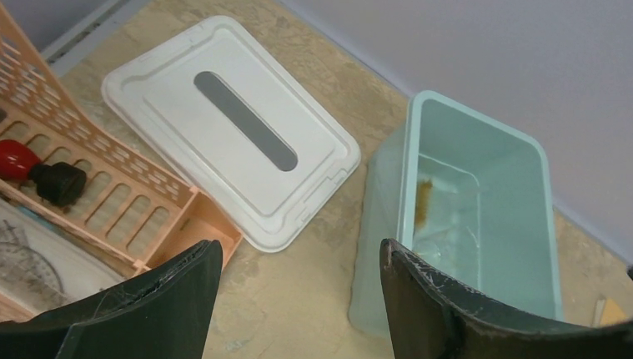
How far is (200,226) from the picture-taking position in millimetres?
407

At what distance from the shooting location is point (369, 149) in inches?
21.37

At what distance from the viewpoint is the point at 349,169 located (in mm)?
499

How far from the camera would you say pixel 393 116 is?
0.584 m

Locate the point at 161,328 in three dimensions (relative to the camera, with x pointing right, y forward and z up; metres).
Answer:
(-0.039, 0.090, -0.038)

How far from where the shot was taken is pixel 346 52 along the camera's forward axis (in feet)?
1.943

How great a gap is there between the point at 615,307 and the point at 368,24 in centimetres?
65.5

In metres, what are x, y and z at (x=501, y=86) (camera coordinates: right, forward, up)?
(0.282, 0.543, 0.141)

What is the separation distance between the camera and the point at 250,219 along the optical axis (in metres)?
0.421

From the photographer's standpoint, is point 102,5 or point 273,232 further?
point 102,5

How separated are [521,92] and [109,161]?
1.850ft

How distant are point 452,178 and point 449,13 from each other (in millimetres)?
236

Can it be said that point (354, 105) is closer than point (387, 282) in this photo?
No

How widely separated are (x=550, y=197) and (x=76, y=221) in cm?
54.1

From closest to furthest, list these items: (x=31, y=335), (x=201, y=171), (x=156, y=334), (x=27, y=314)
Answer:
1. (x=31, y=335)
2. (x=156, y=334)
3. (x=27, y=314)
4. (x=201, y=171)

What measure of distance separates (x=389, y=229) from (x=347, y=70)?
11.77 inches

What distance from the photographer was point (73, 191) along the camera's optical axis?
354 millimetres

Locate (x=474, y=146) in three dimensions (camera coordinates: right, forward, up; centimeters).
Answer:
(21.6, 48.8, 4.5)

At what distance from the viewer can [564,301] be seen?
1.955 ft

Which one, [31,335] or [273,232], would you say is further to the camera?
[273,232]

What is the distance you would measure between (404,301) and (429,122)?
0.378 meters

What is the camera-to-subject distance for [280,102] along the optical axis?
0.491 meters

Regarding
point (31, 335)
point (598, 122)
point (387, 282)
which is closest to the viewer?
point (31, 335)
